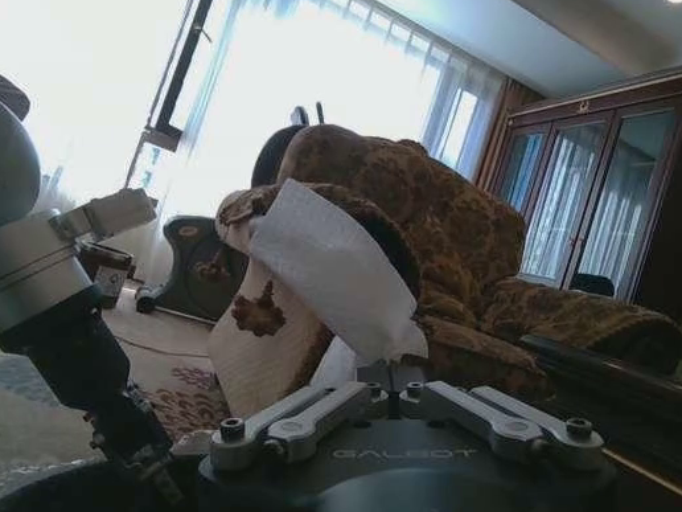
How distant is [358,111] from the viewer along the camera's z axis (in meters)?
3.685

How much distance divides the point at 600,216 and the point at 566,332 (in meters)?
1.789

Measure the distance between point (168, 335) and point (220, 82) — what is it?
1.837m

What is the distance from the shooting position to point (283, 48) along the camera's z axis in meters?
3.458

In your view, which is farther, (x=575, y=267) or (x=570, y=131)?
(x=570, y=131)

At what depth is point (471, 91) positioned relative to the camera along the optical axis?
3.964m

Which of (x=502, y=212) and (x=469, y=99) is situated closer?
(x=502, y=212)

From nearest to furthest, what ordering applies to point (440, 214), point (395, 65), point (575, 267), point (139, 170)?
point (440, 214) → point (575, 267) → point (139, 170) → point (395, 65)

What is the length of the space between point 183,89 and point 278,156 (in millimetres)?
1800

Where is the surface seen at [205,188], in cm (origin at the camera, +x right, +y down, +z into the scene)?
(-86.8, -43.4, 336.6)

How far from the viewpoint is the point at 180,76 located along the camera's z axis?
3232 mm

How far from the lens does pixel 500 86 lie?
13.226 feet

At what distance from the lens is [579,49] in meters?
3.191

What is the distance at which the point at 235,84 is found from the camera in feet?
11.094

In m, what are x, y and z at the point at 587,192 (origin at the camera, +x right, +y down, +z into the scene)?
(1.436, -0.370, 2.953)

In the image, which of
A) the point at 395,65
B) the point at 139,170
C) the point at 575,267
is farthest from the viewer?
the point at 395,65

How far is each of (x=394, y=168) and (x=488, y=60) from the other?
2.533 m

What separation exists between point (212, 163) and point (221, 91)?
463 mm

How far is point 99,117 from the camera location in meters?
3.128

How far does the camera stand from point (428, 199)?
5.826 feet

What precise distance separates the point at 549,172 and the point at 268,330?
2965 millimetres

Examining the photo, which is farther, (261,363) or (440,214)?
(440,214)

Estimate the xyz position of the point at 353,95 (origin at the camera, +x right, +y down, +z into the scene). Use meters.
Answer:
(0.091, -1.131, 3.660)
